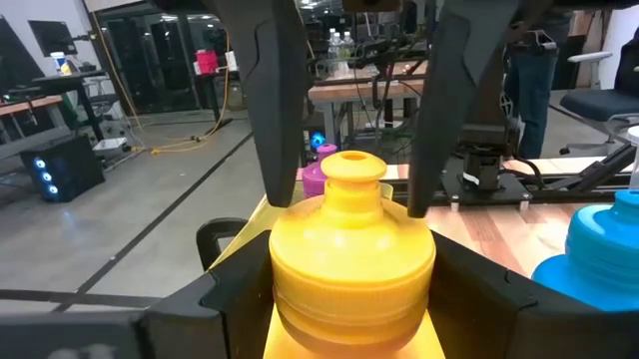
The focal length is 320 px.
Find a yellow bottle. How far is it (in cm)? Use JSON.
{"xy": [353, 249], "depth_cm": 7.6}
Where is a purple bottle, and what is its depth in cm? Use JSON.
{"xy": [314, 179], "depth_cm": 27.1}
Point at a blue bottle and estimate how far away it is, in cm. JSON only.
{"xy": [591, 273], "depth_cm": 17.1}
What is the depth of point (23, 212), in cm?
276.7
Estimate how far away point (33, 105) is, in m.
2.86
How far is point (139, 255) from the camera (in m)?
2.02
